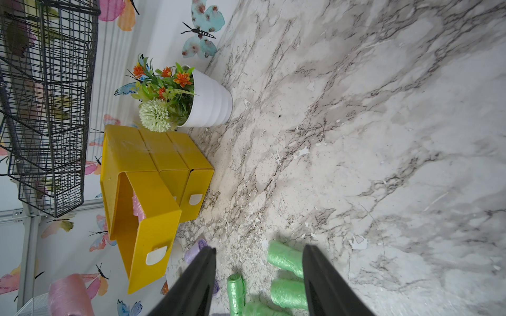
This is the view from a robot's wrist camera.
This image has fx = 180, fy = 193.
Which horizontal and vertical shift centers the end effector on the pale pink plastic roll at (69,302)?
Left: 27.7 centimetres; down: 21.0 centimetres.
Exercise: find the lateral displacement from the fingertips to the yellow drawer at (145,239).
Left: 19.1 centimetres.
How far forward along the tool axis does the yellow drawer at (145,239) sit relative to the gripper's fingertips?
15.0 centimetres.
